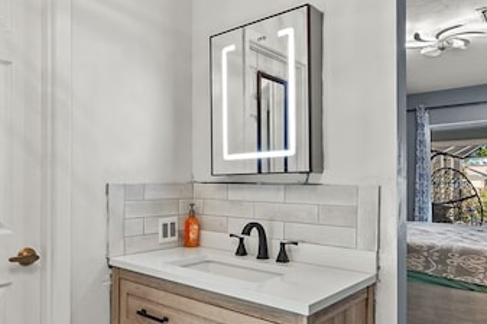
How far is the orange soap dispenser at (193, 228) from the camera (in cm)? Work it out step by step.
Edge pixels: (192, 203), (190, 248)
Physical size ≈ 23.5 cm
Size in the image = √((192 - 190)² + (248 - 203)²) = 45 px
Focal length ≈ 400 px
Depth = focal length · physical size / size in the image = 400 · 23.5 / 45 = 208.9 cm
